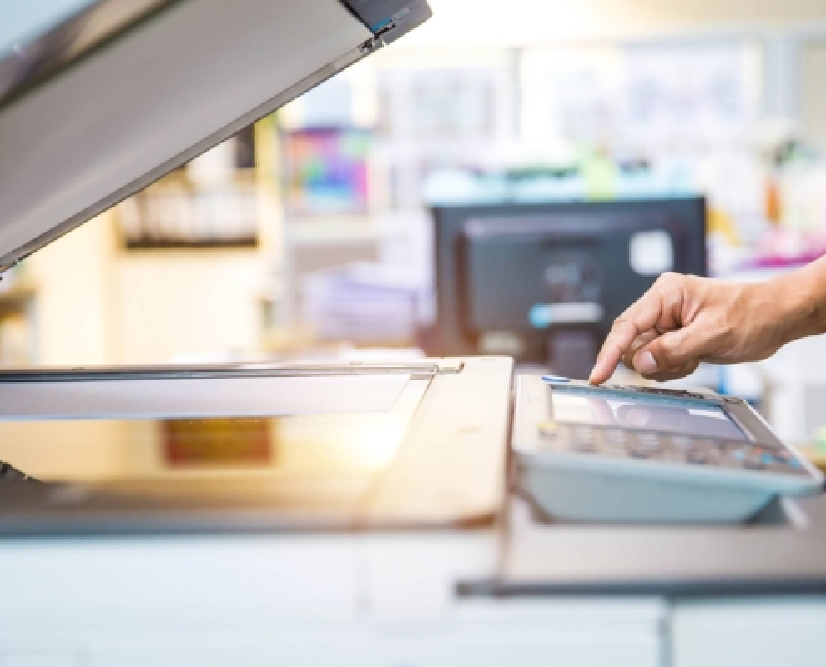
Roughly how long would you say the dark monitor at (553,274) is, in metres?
0.46
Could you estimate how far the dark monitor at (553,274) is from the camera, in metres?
2.54
